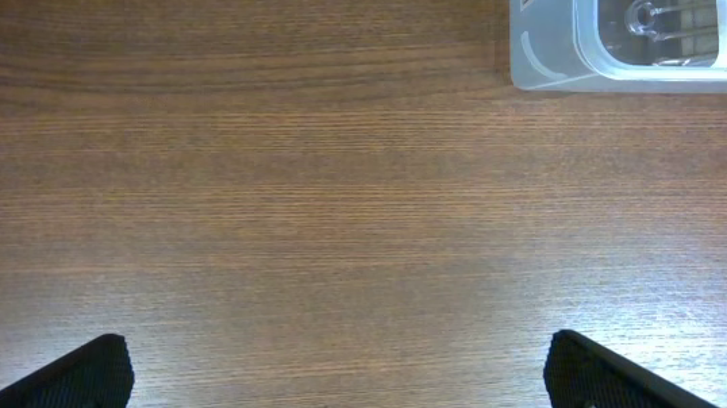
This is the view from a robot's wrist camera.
(1) In which lateral direction, left or right, does the container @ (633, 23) sit relative to the gripper?
Solution: Right
(2) How far ahead of the fingertips, in the direction they point, is the container (inches)?
Solution: 8.7 in
